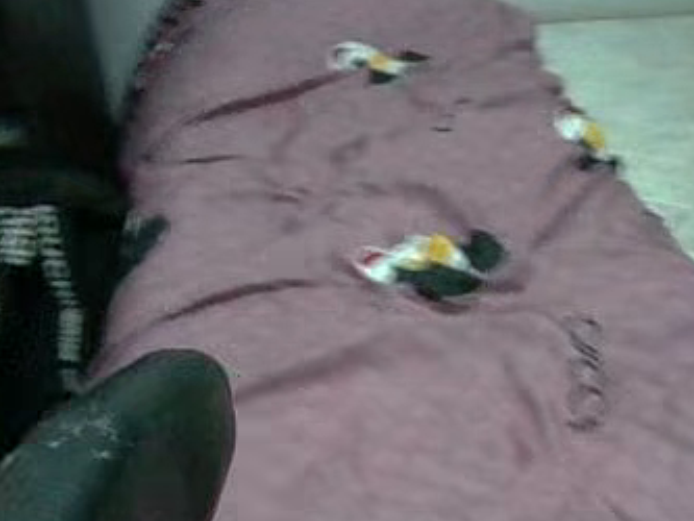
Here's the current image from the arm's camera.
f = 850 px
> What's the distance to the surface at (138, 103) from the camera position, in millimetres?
About 1172 millimetres.
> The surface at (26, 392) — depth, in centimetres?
I'd estimate 104 centimetres.
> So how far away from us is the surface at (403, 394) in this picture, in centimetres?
About 54 centimetres from the camera.
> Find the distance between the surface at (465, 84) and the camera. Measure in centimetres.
About 102 centimetres from the camera.
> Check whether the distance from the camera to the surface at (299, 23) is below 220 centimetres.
yes
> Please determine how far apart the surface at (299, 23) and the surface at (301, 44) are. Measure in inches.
Roughly 2 inches in a straight line.
